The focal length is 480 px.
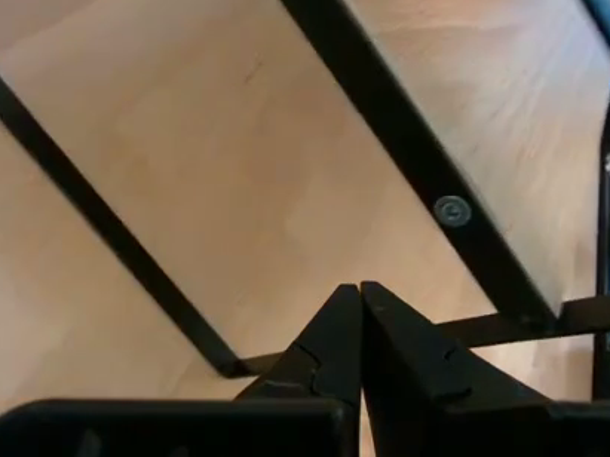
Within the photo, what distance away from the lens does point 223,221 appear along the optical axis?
235 mm

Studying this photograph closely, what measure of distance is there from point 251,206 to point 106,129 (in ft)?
0.256

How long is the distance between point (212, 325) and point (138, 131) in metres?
0.095

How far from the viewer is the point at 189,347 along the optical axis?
0.206 meters

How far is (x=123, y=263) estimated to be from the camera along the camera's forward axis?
0.650 feet

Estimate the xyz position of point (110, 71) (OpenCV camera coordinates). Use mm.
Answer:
(-90, -72, 218)

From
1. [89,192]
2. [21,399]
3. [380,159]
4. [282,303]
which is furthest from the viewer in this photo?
[380,159]

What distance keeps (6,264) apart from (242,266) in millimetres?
99

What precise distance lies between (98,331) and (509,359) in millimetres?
296

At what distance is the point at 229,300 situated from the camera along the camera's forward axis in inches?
8.83

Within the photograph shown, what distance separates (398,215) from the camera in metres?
0.323

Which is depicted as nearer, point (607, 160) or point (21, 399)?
point (21, 399)

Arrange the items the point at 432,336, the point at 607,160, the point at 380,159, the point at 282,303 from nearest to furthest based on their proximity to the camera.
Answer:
1. the point at 432,336
2. the point at 282,303
3. the point at 380,159
4. the point at 607,160

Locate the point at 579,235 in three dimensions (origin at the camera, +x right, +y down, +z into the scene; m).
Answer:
(0.293, 0.007, 0.511)

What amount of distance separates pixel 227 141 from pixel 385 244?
0.395ft

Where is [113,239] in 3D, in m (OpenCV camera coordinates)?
(-0.079, 0.005, 0.198)

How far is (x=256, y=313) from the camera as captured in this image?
0.232 meters

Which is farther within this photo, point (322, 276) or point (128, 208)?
point (322, 276)

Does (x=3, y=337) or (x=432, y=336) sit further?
(x=3, y=337)

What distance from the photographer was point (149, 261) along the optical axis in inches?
8.08

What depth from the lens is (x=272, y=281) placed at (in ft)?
0.796

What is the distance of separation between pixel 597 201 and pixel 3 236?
2.058 feet

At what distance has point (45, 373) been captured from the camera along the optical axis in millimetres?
169
